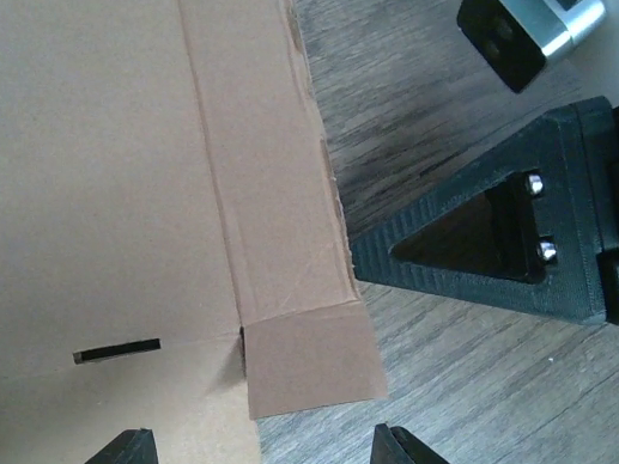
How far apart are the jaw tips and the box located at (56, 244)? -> Approximately 120 millimeters.
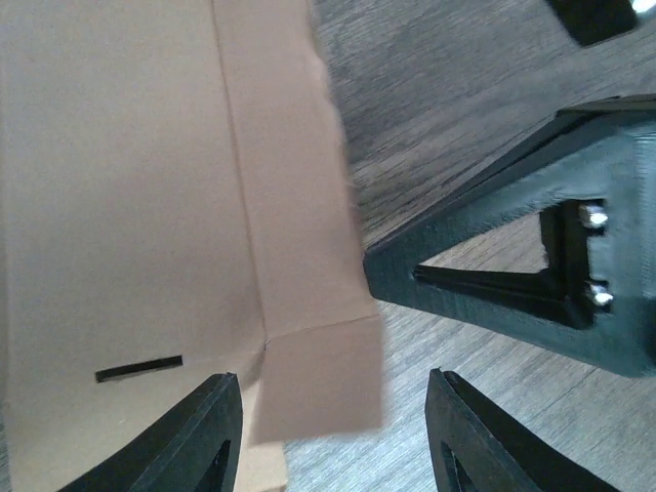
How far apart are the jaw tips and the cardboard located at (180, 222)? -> Approximately 120 millimeters.
